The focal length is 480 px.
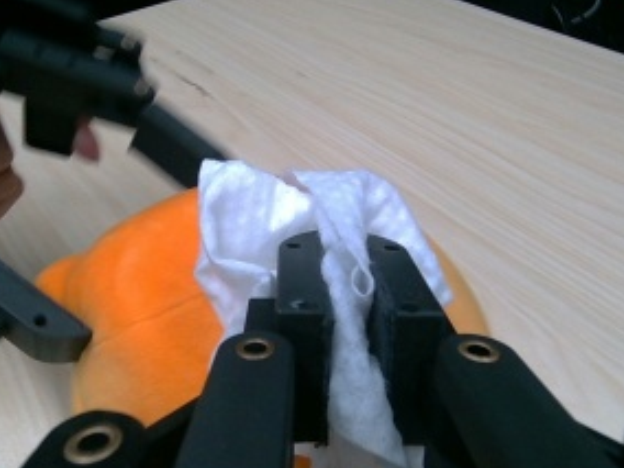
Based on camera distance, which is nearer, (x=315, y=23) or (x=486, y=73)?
(x=486, y=73)

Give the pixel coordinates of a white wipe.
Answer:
(264,220)

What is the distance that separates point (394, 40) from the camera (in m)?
0.47

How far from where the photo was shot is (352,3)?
536 mm

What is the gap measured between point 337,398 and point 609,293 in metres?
0.23

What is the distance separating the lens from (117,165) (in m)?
0.32

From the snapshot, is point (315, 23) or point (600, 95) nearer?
point (600, 95)

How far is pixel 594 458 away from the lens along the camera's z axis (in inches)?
1.98

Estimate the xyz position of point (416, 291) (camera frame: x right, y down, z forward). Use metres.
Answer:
(0.017, 0.010, 0.081)

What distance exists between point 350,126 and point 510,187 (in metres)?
0.12

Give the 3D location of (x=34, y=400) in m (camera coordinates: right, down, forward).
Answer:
(-0.122, 0.073, 0.202)

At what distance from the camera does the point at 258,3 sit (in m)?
0.53

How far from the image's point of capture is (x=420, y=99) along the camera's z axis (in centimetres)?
39.2

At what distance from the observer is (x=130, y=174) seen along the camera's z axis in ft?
1.03

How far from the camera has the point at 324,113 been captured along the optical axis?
37.4cm

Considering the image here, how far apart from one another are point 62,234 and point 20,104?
165 millimetres

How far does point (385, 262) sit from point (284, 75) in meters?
0.35

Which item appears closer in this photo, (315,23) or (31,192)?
(31,192)
